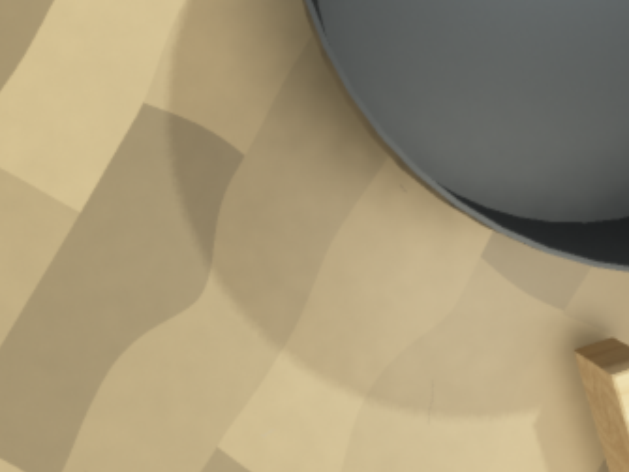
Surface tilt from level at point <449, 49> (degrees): 0
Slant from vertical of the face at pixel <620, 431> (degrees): 1
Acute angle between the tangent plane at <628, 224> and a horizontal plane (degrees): 80
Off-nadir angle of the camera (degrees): 4
